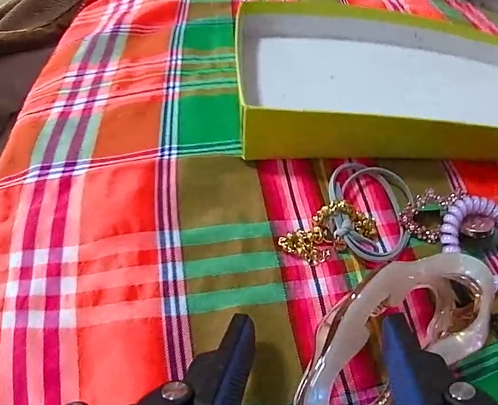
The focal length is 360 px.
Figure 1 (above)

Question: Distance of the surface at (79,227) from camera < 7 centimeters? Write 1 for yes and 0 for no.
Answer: 0

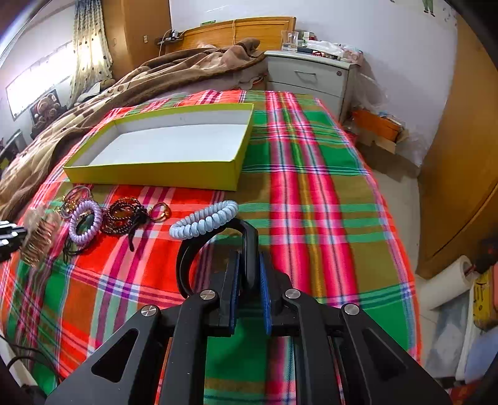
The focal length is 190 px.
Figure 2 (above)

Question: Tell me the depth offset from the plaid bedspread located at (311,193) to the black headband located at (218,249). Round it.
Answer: about -3 centimeters

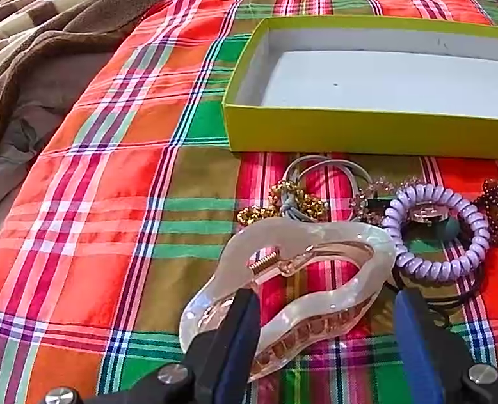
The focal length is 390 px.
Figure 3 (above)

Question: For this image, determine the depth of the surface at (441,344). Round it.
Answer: about 8 centimeters

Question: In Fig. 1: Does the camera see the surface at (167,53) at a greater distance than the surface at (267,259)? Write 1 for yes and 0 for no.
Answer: 1

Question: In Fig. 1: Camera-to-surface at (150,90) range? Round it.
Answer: about 23 centimeters

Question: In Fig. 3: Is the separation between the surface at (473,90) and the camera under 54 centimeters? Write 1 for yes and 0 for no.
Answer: 1

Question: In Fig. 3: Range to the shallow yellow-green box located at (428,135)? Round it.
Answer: about 21 centimeters

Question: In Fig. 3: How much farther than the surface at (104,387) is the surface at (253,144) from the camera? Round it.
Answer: about 8 centimeters

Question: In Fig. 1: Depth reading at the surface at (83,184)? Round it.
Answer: about 18 centimeters

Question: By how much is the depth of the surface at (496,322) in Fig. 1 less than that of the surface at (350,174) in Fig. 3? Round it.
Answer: 9 centimeters

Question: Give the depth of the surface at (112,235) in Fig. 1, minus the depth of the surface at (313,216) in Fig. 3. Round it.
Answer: -4 centimeters

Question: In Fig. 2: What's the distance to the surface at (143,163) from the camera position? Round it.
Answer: about 17 centimeters

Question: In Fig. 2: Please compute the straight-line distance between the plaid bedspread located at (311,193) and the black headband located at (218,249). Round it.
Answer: about 10 centimeters

